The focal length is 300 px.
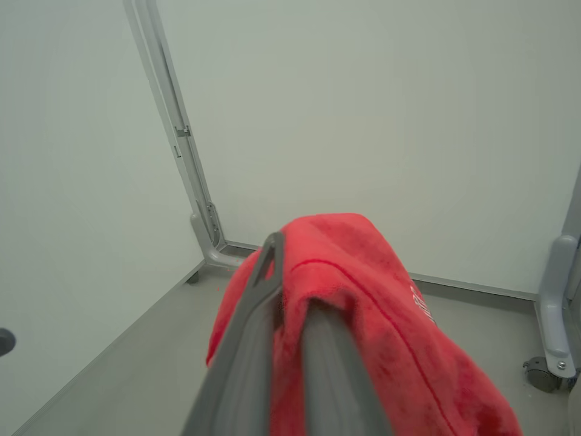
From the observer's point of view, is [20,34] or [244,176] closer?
[20,34]

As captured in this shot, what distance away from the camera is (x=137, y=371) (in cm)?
75.6

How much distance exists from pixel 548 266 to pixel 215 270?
94.8 cm

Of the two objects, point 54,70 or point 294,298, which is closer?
point 294,298

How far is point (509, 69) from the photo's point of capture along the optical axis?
0.53m

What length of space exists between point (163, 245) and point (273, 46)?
61.0 centimetres

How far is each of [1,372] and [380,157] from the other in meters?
0.90

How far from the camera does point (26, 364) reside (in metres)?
0.55

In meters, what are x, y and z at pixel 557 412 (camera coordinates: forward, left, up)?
(0.526, -0.478, -0.347)

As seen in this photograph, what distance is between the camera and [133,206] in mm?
751

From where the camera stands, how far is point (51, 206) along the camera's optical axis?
1.898ft

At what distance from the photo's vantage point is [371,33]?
1.963 feet

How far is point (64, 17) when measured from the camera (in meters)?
0.57

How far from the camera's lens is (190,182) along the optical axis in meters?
0.94

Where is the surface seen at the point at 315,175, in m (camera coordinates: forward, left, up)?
(0.809, -0.068, 0.114)

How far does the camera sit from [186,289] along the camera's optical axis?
1024 mm

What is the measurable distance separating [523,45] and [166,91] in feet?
2.77

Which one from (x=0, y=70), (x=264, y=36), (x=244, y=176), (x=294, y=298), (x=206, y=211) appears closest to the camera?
(x=294, y=298)

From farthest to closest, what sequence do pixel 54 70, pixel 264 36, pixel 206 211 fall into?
1. pixel 206 211
2. pixel 264 36
3. pixel 54 70

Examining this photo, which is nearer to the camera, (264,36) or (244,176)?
(264,36)

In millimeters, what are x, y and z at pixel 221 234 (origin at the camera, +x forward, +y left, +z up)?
(1106, 259, -61)

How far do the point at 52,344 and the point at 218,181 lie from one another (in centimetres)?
61.7

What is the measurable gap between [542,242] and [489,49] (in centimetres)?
40.2
